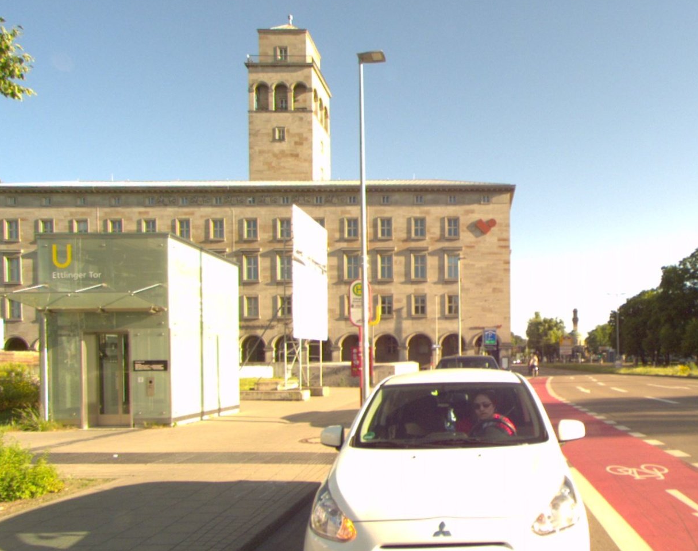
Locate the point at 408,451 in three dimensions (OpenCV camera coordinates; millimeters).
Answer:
(538, 1566, 4536)

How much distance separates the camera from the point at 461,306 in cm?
5499

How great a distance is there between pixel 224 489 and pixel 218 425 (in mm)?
6966

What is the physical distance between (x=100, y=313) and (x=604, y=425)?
11347 mm

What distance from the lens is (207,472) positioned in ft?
25.8

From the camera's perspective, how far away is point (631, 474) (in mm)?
6169

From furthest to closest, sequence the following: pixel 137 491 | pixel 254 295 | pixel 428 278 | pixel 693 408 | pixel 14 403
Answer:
pixel 254 295
pixel 428 278
pixel 14 403
pixel 693 408
pixel 137 491

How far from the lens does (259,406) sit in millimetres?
18171

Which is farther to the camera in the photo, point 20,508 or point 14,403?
point 14,403

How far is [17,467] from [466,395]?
18.7ft

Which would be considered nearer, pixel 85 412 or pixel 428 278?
pixel 85 412

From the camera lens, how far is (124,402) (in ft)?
47.1

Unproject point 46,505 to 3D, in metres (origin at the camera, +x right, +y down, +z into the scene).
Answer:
(-3.22, 2.61, 6.54)

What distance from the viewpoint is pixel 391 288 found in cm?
5715

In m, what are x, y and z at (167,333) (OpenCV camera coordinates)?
(-3.68, 1.35, 12.66)

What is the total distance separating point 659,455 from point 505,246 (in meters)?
49.4

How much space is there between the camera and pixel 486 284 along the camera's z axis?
5470 cm

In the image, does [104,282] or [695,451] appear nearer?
[695,451]

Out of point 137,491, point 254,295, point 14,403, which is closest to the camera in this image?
point 137,491

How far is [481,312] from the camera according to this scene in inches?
2141

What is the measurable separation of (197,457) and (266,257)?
171 feet

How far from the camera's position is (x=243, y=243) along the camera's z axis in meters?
61.6

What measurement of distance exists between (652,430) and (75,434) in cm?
1251
